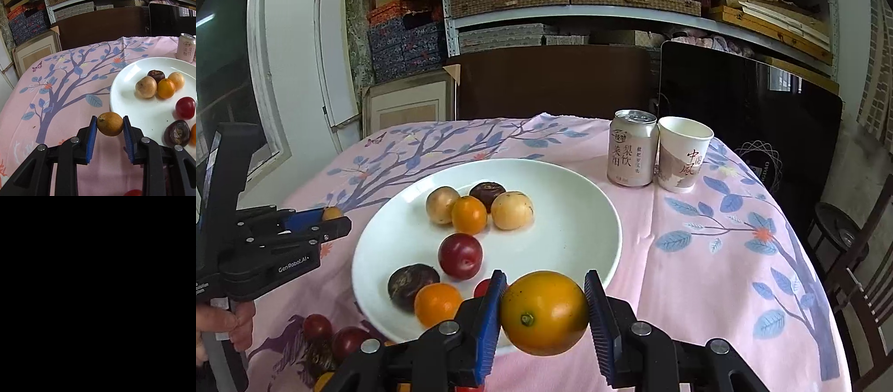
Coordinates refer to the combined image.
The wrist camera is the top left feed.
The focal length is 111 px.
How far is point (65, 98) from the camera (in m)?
0.250
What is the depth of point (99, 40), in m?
0.973
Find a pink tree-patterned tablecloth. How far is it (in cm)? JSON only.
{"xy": [57, 90], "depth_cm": 27.6}
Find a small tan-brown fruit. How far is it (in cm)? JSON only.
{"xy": [110, 124], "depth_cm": 10.5}
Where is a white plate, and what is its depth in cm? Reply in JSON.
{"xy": [129, 99], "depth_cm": 21.1}
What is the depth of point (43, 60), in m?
0.440
